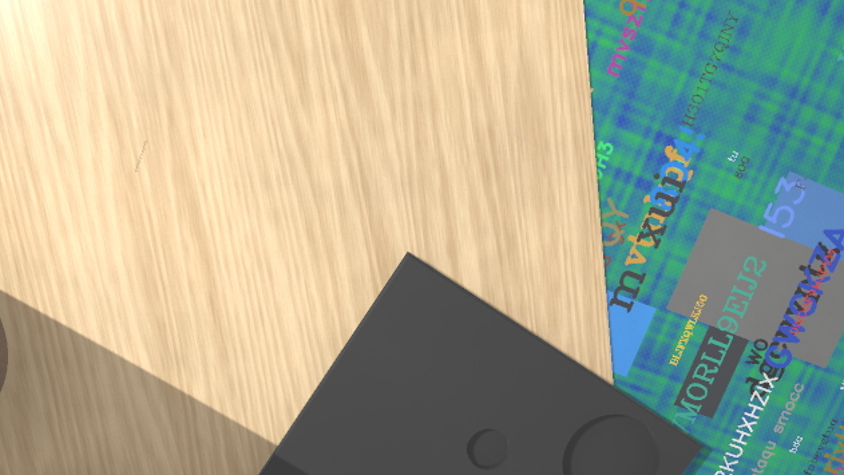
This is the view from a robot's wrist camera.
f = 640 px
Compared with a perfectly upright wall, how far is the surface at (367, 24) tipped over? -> ~90°
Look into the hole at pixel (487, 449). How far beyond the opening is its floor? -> ~0.004 m
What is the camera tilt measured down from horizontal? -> ~82°
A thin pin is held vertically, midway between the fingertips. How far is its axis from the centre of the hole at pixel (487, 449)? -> ~0.066 m
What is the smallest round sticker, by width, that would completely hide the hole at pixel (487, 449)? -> ~0.018 m
